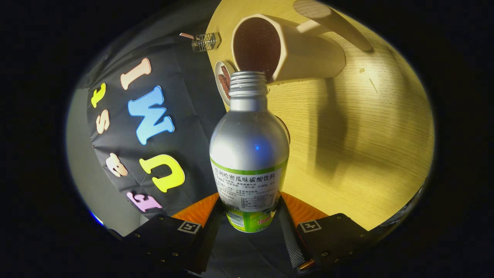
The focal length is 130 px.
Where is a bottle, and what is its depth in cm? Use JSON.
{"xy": [249, 151], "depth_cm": 7.6}
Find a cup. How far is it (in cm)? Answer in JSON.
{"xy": [288, 52], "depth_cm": 6.3}
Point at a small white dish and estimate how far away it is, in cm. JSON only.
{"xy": [222, 63], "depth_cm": 34.6}
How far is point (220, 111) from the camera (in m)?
0.713
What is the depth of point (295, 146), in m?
0.294
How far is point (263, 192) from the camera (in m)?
0.090
